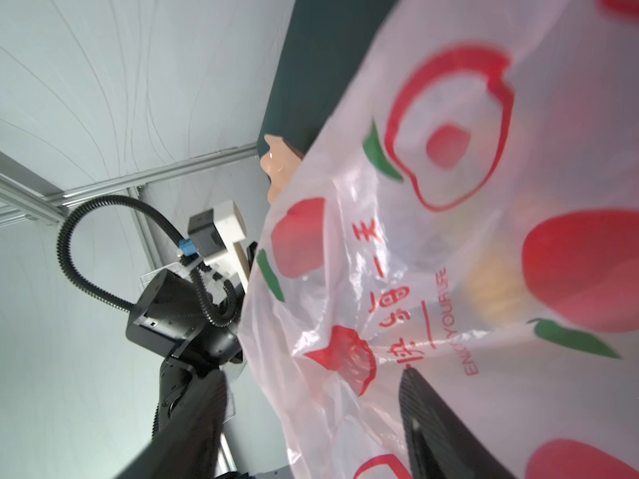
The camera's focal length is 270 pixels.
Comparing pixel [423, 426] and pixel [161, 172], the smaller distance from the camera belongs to pixel [423, 426].
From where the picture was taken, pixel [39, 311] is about 62.0 cm away.
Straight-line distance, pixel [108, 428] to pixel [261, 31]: 88.7 cm.
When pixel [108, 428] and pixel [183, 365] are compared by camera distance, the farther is pixel [108, 428].
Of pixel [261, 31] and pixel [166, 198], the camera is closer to pixel [261, 31].
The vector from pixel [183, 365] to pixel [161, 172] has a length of 64.5 cm.
